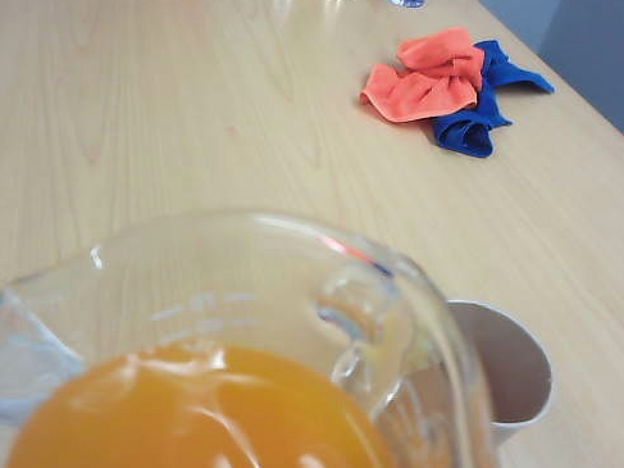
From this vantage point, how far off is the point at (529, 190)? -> 22.6 inches or so.
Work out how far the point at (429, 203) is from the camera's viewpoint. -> Close to 21.0 inches.
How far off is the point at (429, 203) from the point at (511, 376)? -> Roughly 9.3 inches.
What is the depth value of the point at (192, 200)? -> Depth: 19.1 inches.
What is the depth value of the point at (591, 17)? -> It's roughly 90.0 inches from the lens.
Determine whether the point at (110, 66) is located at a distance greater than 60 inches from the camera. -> No.
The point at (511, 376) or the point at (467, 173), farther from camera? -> I'd go with the point at (467, 173).
